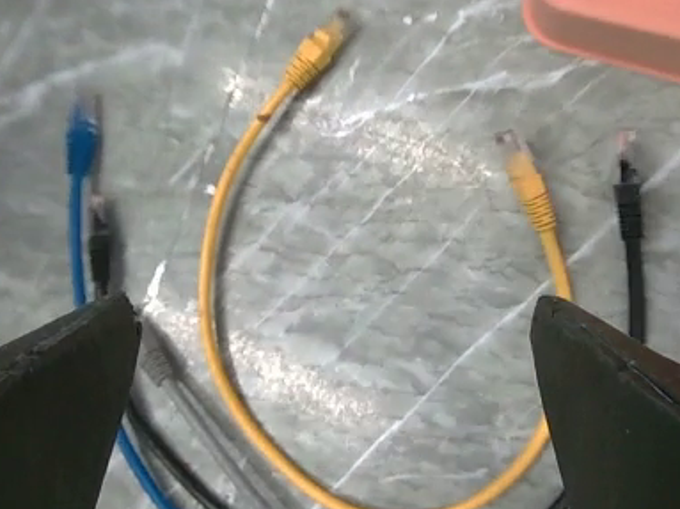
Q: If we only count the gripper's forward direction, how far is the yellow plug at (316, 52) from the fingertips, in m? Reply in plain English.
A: Along the gripper's pointing direction, the yellow plug at (316, 52) lies ahead of the fingertips by 0.178 meters.
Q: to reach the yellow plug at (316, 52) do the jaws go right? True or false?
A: false
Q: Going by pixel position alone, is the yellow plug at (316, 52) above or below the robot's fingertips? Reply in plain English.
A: The yellow plug at (316, 52) appears above the robot's fingertips in the image.
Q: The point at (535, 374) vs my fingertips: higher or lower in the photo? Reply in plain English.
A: In the photo, the point at (535, 374) appears lower than the fingertips.
